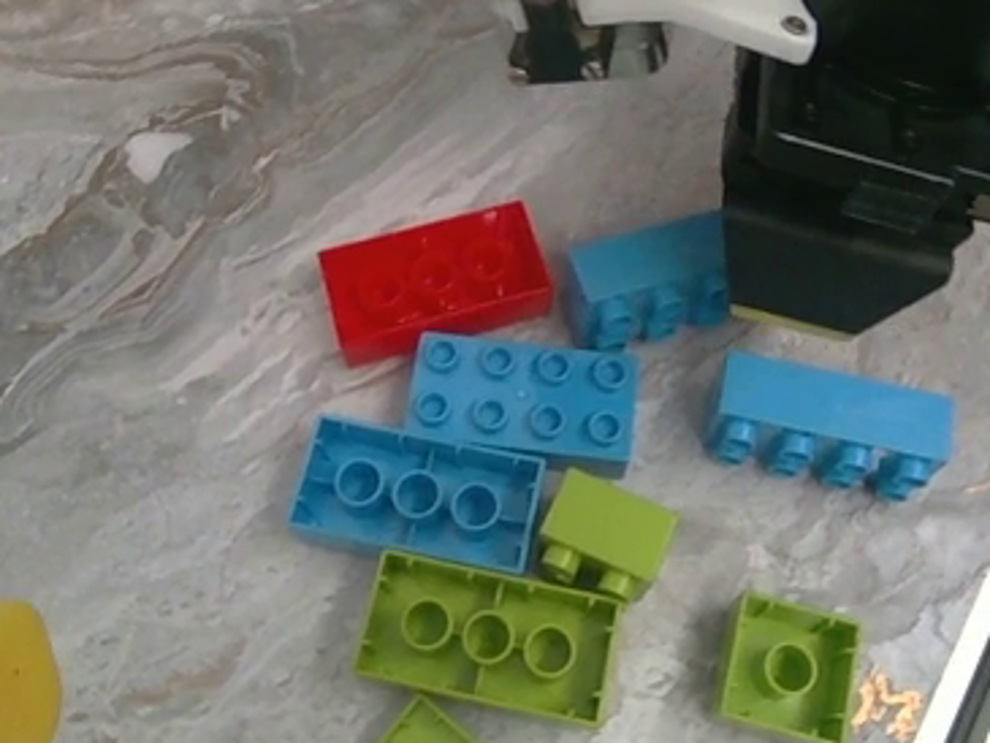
How far does the green brick at column 454, row 630 extend at its longest?
A) 3.7 in
B) 2.5 in
Answer:
B)
Determine whether the lime green lego at column 603, row 535 is wider than 2.3 in.
A) No
B) Yes
Answer:
A)
Judging by the image, how wide do you think the green brick at column 454, row 630 is (inches)?
Answer:
1.2 in.
